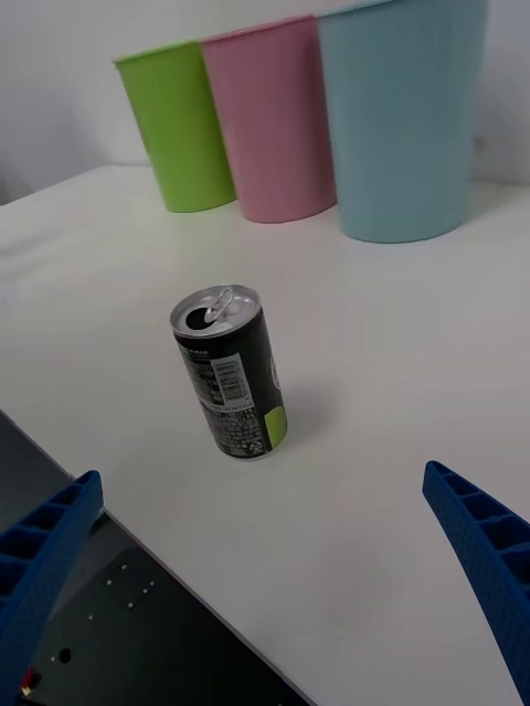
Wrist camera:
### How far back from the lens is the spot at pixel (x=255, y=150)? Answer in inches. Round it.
22 in

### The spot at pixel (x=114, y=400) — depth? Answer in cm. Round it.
36 cm

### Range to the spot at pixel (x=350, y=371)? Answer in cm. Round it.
34 cm

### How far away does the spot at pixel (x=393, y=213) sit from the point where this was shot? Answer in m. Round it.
0.47 m

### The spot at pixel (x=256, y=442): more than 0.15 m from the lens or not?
yes

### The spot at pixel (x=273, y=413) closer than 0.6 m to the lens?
yes

